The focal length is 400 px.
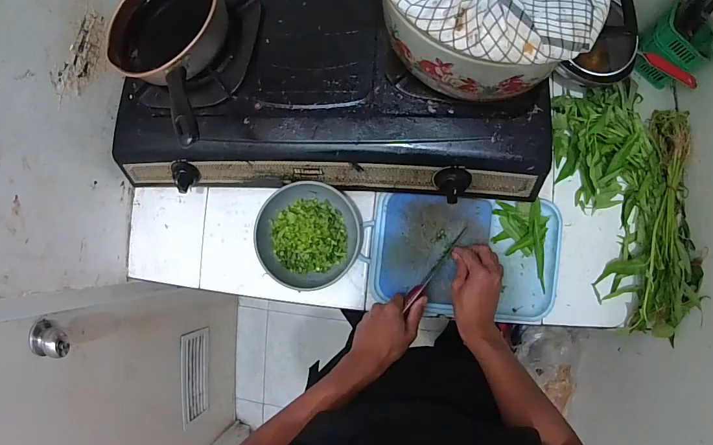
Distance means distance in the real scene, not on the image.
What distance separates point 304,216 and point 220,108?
0.699 feet

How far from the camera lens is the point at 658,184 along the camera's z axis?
0.560m

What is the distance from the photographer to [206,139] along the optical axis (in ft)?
1.861

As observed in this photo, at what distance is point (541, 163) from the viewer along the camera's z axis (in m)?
0.524

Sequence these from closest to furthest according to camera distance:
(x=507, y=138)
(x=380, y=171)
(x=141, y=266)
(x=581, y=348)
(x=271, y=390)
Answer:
(x=507, y=138) < (x=380, y=171) < (x=141, y=266) < (x=581, y=348) < (x=271, y=390)

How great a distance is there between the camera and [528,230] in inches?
24.07

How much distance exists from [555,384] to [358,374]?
2.642 feet

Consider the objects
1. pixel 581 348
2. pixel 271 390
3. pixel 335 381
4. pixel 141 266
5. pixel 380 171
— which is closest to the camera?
pixel 335 381

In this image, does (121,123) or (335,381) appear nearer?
(335,381)

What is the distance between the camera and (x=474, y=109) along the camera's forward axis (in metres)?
0.525

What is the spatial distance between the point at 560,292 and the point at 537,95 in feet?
1.094

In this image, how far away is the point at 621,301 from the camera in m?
0.593

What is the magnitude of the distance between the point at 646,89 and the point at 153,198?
1.009 meters

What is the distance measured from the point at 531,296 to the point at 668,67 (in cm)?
50.8

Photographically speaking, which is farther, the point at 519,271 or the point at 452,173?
the point at 519,271

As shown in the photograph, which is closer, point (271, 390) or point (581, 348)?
point (581, 348)

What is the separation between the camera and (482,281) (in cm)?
52.5

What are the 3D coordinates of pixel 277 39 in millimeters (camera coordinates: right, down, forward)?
(-124, -283, 562)

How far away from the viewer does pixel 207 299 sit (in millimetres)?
1274

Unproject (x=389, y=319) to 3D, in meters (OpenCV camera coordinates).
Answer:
(0.045, 0.134, 0.541)

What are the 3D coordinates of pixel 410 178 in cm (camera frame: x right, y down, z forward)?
(7.8, -6.4, 57.5)

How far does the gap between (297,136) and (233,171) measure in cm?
12.6

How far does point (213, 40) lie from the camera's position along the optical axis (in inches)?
20.56
